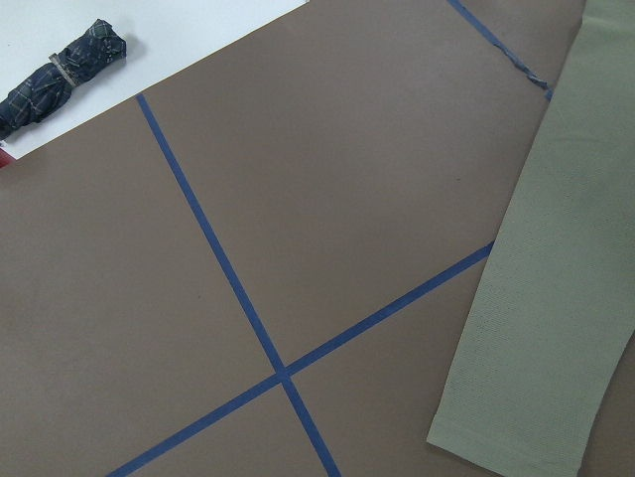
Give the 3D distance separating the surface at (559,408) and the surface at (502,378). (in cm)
5.1 centimetres
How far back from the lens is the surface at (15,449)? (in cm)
44.5 centimetres
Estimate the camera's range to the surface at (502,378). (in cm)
41.3 centimetres
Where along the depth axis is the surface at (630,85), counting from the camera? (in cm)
50.4 centimetres
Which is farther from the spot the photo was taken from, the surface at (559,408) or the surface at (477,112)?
The surface at (477,112)
